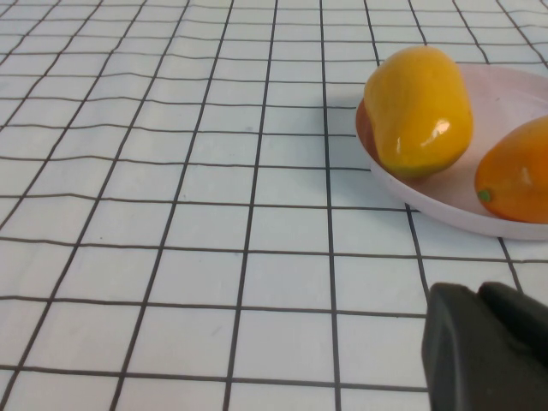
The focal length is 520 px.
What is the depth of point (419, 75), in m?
0.304
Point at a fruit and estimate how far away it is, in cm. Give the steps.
Location: (512, 171)
Edge pixels: (511, 132), (511, 219)
Apparent span = 219 - 132 = 87 px
Real span ≈ 4.7 cm
Distance from the camera = focal length · real span / apparent span = 520 · 4.7 / 87 = 28.1 cm
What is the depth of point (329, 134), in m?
0.363
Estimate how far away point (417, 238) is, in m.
0.288
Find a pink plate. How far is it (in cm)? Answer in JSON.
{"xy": [509, 98], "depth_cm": 38.2}
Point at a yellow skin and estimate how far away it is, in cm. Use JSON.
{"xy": [415, 96], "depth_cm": 29.6}
